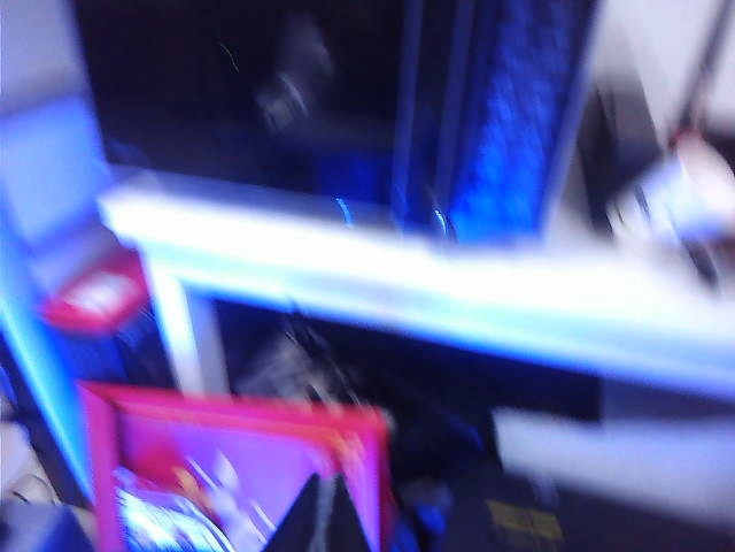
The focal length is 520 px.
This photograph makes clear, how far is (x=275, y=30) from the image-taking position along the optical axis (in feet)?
1.477

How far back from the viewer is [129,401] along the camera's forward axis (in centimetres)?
63.9

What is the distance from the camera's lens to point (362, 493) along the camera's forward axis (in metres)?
0.554

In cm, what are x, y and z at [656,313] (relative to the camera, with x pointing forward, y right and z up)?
(43.7, 23.5, -3.3)

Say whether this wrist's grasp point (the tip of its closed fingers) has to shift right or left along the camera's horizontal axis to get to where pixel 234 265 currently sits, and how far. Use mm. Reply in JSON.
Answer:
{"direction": "left", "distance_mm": 142}

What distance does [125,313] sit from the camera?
0.656 meters

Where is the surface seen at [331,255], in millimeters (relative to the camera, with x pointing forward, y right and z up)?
(508, -42, 18)

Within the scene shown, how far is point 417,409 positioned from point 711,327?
43.5 centimetres

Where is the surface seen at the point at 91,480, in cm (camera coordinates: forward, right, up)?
(66.5, -35.8, -26.1)

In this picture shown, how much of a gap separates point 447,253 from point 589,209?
178mm

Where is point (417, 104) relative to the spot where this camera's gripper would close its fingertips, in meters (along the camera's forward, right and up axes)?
(0.331, 0.044, 0.176)

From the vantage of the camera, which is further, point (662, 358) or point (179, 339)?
point (179, 339)

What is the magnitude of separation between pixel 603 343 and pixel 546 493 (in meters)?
0.177

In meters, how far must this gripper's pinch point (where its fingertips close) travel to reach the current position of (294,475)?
0.516

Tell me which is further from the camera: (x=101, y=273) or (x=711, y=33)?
(x=101, y=273)

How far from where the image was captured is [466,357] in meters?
0.831

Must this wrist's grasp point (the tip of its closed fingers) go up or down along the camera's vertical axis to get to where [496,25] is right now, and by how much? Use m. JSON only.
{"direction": "up", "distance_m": 0.214}

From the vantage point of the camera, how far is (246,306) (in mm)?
890

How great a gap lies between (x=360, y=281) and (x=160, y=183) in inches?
10.11

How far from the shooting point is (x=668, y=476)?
549mm

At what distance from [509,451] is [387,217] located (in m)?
0.308

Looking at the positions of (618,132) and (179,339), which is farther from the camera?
(179,339)

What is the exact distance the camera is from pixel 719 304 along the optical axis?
1.408ft

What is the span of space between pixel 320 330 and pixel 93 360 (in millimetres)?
386

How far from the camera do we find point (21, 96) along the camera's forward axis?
0.605 meters
